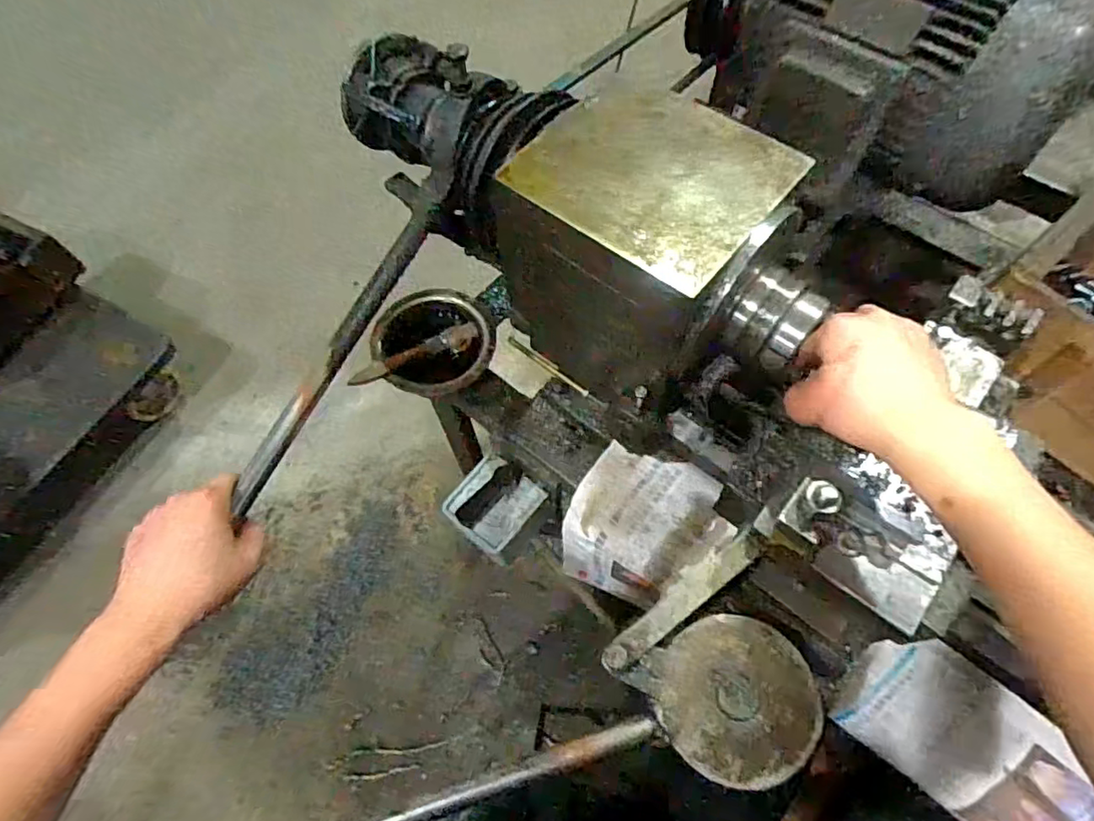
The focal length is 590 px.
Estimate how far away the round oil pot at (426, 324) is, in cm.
68.2
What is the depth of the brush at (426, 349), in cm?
63.7
